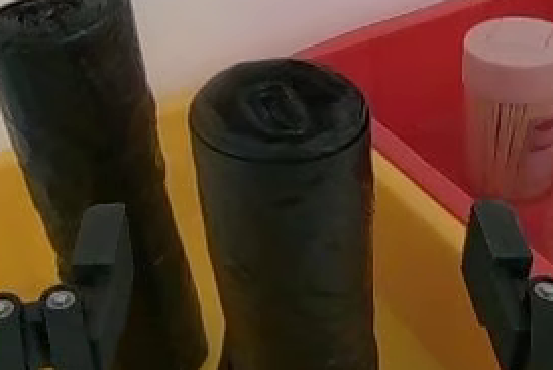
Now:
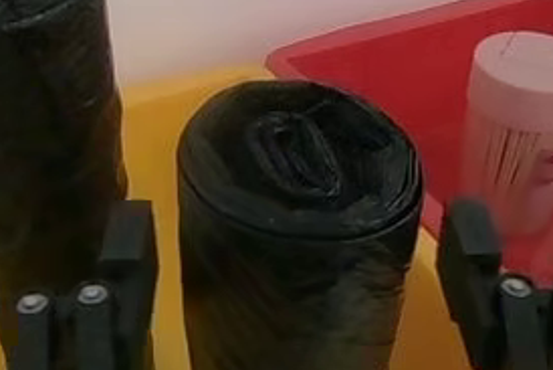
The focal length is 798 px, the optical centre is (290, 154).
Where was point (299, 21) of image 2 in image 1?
[312, 28]
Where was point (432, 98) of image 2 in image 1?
[439, 86]
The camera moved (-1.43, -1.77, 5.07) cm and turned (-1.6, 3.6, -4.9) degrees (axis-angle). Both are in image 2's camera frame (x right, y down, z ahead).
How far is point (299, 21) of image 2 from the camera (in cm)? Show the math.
Match in image 1: (312, 28)
Lens distortion: small
Without the rotation = (312, 28) rotated by (1.6, -3.6, 4.9) degrees = (274, 5)
Disparity in x = 274 - 299 = -25 px
Pixels from centre = 274 - 290 = -16 px
Depth = (focal length × move right - pixels from centre × move ahead) / disparity = (798 × (-1.43) - (-16) × 5.07) / (-25) = (-1141.14 - (-81.12)) / (-25) = -1060.02 / (-25) = 42.4 cm
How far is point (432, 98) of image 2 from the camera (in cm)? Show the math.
Match in image 1: (439, 86)
Lens distortion: small
Without the rotation = (439, 86) rotated by (1.6, -3.6, 4.9) degrees = (394, 75)
Disparity in x = 394 - 432 = -38 px
Pixels from centre = 394 - 290 = 104 px
Depth = (focal length × move right - pixels from centre × move ahead) / disparity = (798 × (-1.43) - 104 × 5.07) / (-38) = (-1141.14 - 527.28) / (-38) = -1668.42 / (-38) = 43.9 cm
